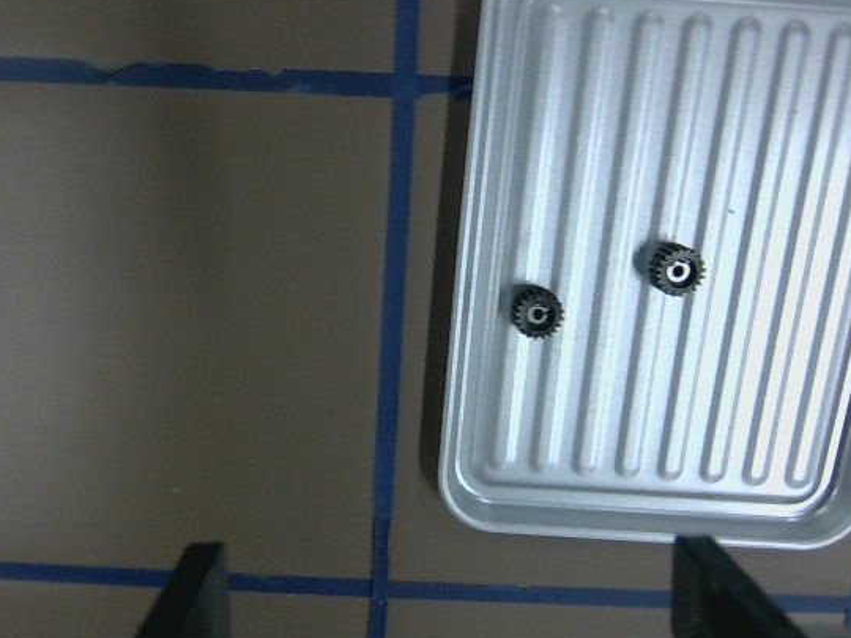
[INFO] required gripper move to reach the ribbed metal tray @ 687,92 (centimetres; use signs: + is right and up and forward): 11.1, 12.9, 15.5
[INFO] fingertip distance (the gear @ 536,309) (centimetres): 17.5
